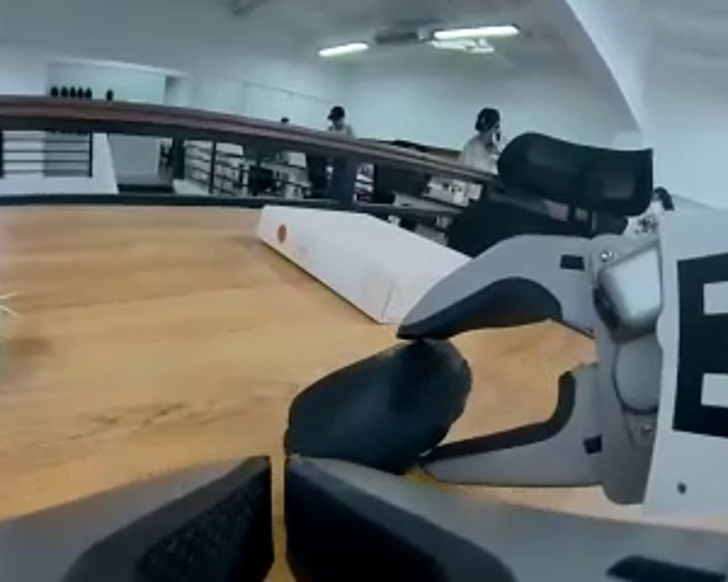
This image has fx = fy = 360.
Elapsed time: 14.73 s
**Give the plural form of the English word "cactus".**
Cacti or cactuses

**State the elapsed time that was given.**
The elapsed time is 14.73 s.

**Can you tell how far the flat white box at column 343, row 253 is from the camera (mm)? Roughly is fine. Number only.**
461

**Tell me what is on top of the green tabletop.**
The tabletop is brown wood, not green.

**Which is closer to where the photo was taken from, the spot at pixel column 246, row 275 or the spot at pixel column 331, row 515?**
spot at pixel column 331, row 515

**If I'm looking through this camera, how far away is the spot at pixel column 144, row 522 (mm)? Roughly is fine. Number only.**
62

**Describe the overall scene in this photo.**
Robotic gripper parts fill the foreground above a wooden tabletop with a few items on it. Behind the table is a bright indoor room with pale walls, ceiling lights and railings. A few people can be seen in the background.

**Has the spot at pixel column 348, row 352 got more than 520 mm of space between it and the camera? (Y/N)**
N

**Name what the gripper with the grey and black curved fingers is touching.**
A dark, rounded object

